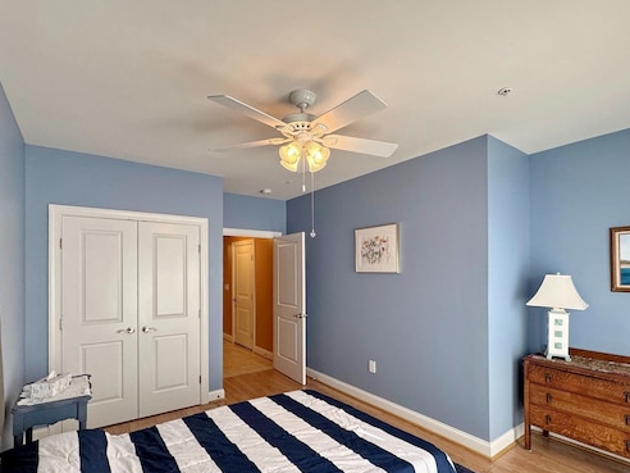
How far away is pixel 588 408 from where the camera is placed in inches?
91.2

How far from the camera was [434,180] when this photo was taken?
3.13 meters

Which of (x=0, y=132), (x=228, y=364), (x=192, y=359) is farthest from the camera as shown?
(x=228, y=364)

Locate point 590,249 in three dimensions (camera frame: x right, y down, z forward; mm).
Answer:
(2245, 109, 2717)

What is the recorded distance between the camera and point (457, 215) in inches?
114

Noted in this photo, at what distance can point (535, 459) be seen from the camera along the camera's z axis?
2481 mm

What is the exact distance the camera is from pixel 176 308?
3633 mm

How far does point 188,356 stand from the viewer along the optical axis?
3652 mm

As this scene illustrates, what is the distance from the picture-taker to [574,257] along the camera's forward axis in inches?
110

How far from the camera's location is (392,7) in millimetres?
1466

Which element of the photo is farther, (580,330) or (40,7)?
(580,330)

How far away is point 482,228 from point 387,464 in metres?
1.93

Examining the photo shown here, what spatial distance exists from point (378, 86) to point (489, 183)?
4.20ft

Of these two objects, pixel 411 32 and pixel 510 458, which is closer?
pixel 411 32

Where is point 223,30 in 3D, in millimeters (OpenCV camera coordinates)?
(-396, -896, 1633)

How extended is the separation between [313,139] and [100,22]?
1.05 meters

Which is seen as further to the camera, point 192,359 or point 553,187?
point 192,359

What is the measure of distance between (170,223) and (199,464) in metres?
2.59

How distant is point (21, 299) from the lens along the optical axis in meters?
2.80

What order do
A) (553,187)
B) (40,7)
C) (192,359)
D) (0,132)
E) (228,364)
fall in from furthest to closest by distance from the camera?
(228,364) → (192,359) → (553,187) → (0,132) → (40,7)

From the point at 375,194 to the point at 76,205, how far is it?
2818 mm

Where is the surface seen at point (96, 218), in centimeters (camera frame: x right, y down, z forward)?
(-199, -15, 334)

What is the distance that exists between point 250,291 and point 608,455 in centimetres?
524
